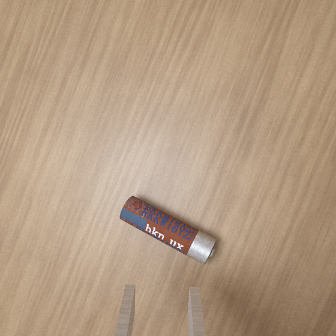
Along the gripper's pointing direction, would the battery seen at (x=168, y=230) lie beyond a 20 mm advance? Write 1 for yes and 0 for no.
1
